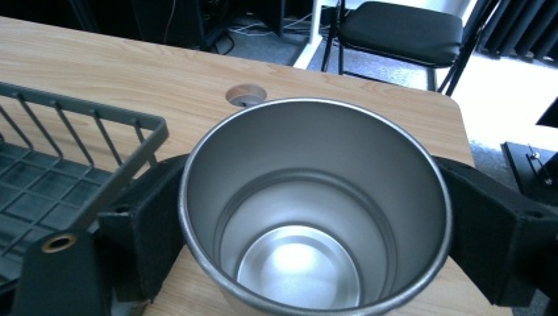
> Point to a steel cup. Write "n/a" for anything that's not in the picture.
<315, 217>
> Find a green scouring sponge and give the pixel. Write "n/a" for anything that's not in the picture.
n/a
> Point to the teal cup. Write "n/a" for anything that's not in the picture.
n/a
